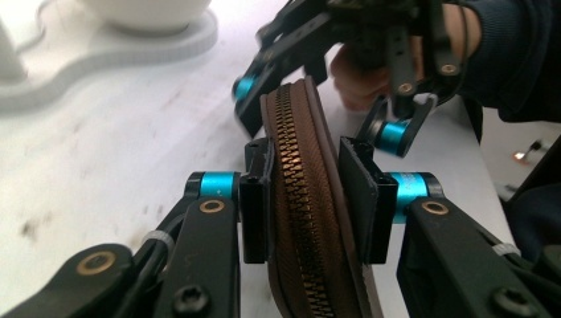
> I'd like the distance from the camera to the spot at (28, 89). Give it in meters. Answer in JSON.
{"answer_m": 0.191}
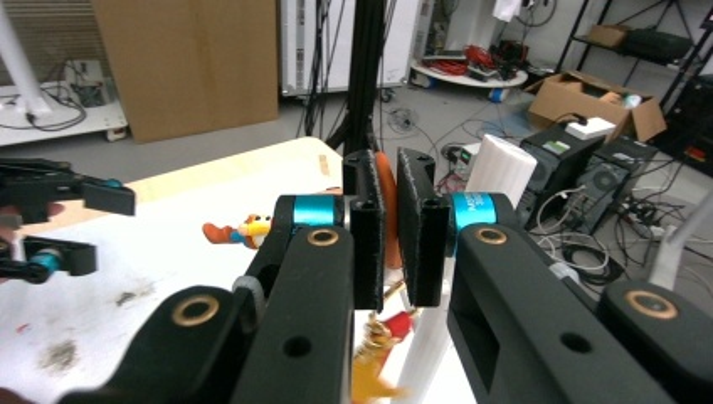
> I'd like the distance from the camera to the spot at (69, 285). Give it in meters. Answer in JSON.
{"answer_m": 0.365}
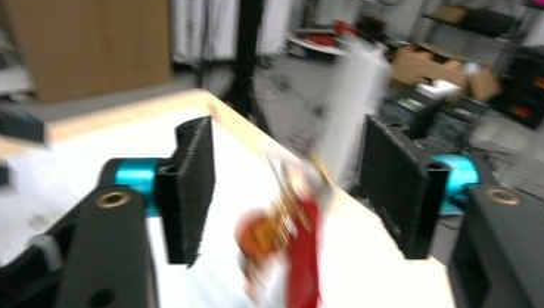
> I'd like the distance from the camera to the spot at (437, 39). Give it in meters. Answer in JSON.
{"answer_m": 2.897}
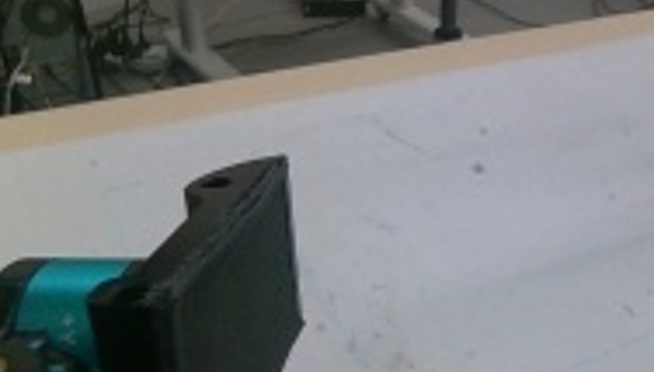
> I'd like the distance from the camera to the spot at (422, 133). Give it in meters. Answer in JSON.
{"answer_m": 0.356}
